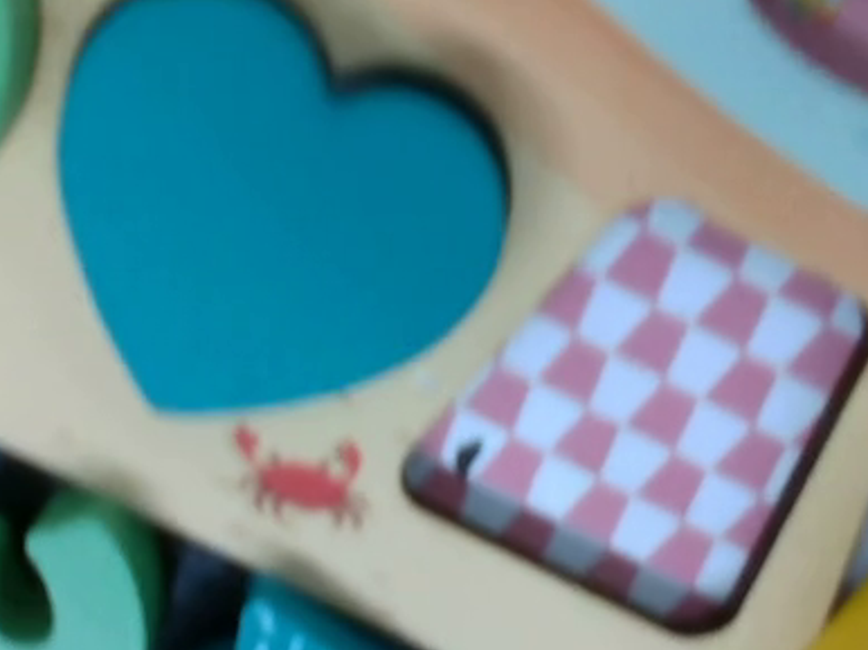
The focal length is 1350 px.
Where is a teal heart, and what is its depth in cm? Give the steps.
Pixel: (284, 230)
Opposite edges: (72, 233), (482, 122)
Apparent size = sqrt((482 - 72)^2 + (233 - 122)^2) = 425 px
Physical size: about 3.4 cm
Depth = focal length * physical size / apparent size = 1350 * 3.4 / 425 = 10.8 cm
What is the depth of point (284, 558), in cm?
12.9
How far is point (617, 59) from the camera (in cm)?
10.9
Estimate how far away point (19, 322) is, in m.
0.121
